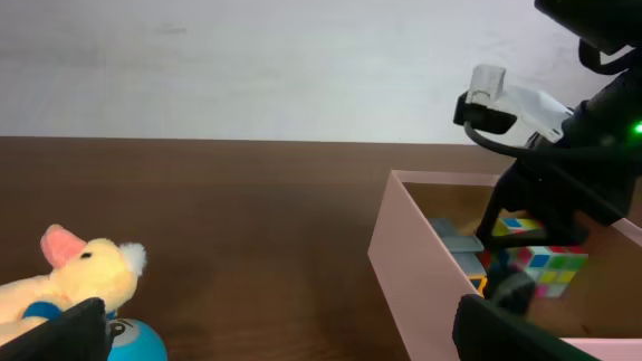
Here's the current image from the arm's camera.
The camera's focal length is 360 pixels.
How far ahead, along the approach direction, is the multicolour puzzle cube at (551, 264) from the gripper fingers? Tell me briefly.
20.2 cm more.
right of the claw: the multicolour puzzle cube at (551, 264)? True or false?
true
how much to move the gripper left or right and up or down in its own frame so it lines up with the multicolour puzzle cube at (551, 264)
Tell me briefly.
Go 24.9 cm right and 14.1 cm down.
